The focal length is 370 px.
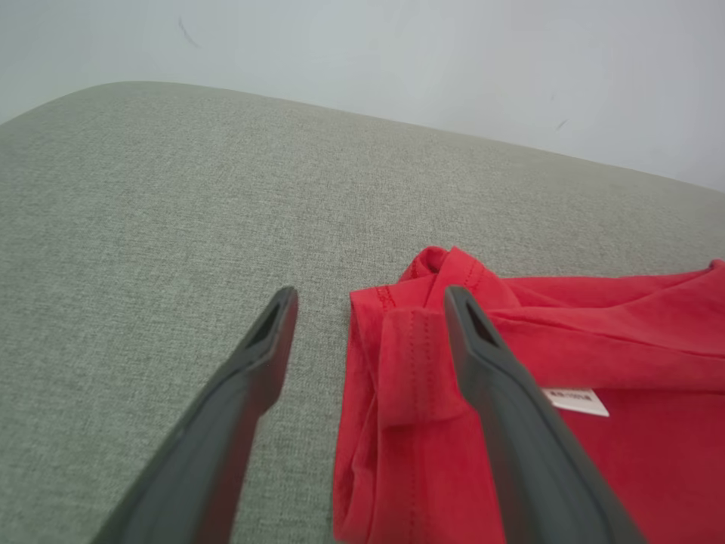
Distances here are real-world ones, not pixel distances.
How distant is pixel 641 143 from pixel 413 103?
0.371 meters

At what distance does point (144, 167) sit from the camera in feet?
0.746

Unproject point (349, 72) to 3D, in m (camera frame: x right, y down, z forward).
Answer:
(-0.019, -0.276, 0.501)

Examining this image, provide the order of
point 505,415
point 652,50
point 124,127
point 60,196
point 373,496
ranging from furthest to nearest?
point 652,50 → point 124,127 → point 60,196 → point 373,496 → point 505,415

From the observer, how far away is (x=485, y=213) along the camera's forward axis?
243 millimetres

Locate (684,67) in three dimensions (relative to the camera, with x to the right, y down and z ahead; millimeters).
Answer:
(454, -288, 488)

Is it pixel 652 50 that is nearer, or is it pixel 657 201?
pixel 657 201

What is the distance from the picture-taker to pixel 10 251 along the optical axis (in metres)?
0.166

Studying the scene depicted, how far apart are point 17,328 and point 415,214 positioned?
0.654 feet

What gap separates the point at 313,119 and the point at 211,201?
163 millimetres

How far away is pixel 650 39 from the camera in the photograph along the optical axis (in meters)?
0.468

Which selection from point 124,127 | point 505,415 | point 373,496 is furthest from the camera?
point 124,127

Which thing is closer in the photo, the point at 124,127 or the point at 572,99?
the point at 124,127

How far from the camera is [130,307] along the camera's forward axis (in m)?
0.155

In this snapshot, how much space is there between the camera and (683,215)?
0.306 meters

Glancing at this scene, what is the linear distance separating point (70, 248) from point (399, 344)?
6.44 inches

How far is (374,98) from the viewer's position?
52.3 centimetres

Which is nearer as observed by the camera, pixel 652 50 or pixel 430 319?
pixel 430 319

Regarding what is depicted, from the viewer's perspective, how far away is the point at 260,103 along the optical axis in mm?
346

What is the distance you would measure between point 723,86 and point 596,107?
18.7cm

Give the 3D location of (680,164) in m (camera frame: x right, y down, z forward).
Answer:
(0.523, -0.177, 0.582)

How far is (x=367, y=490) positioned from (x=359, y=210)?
0.152 meters

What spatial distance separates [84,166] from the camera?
0.222 metres
